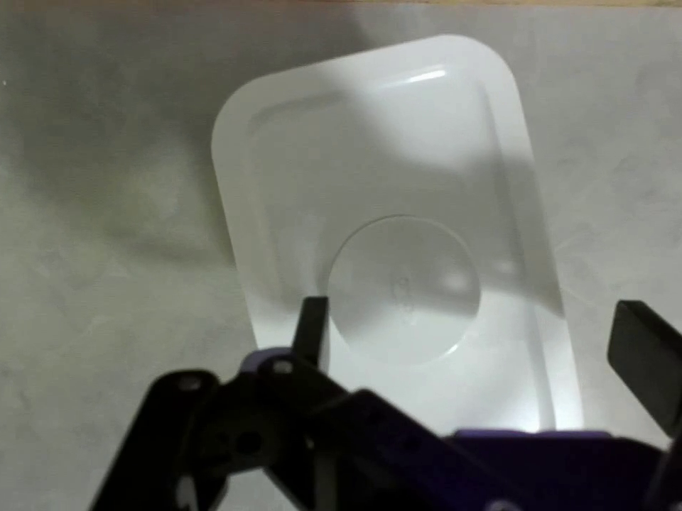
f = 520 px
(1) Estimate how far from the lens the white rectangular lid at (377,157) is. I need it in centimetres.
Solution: The depth is 18.2 cm.
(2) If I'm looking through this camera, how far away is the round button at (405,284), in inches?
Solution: That's 7.0 in.
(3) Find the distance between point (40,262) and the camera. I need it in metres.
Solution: Point (40,262) sits about 0.352 m away.
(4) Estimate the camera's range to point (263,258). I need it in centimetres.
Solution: Depth: 18.5 cm.
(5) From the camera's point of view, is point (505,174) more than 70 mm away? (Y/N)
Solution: Y
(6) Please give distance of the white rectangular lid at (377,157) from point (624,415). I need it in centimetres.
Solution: 27.9 cm
